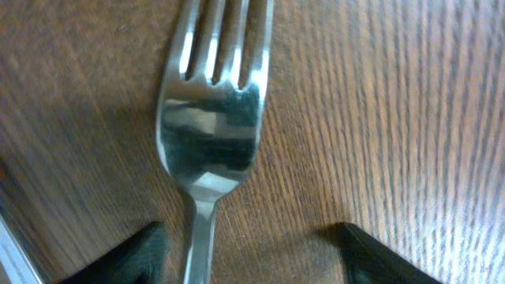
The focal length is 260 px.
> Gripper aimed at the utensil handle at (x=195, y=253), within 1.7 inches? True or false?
True
